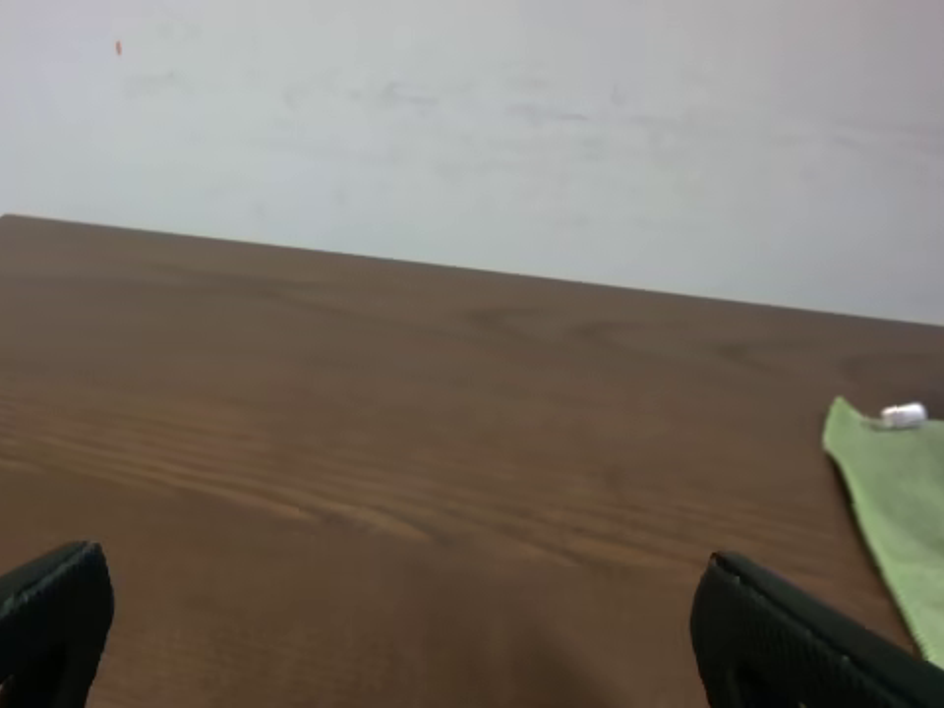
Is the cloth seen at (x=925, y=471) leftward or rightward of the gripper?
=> The lateral correction needed for the cloth seen at (x=925, y=471) is to the right.
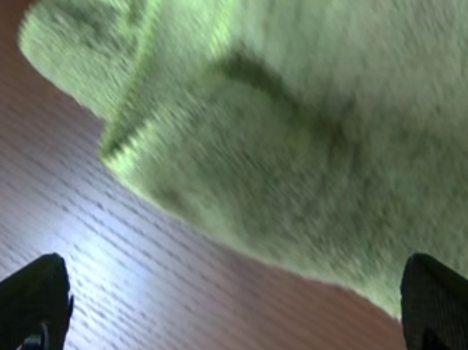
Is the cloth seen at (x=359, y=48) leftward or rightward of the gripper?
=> The lateral correction needed for the cloth seen at (x=359, y=48) is to the right.
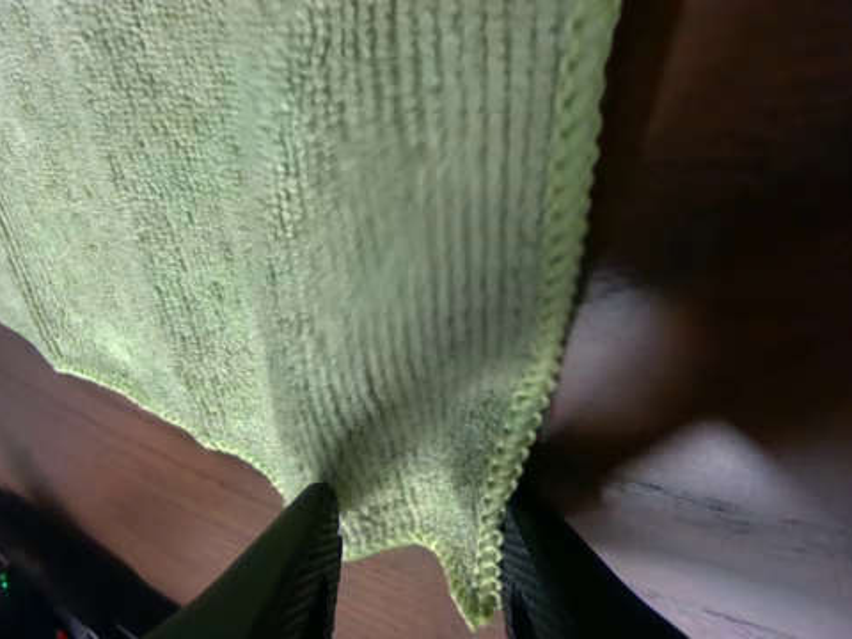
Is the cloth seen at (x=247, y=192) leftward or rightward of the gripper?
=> The lateral correction needed for the cloth seen at (x=247, y=192) is to the left.
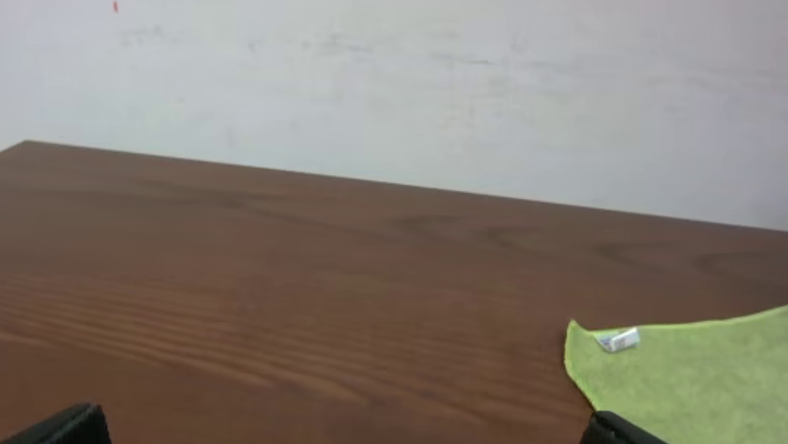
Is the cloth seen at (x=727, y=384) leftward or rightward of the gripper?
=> The lateral correction needed for the cloth seen at (x=727, y=384) is to the right.
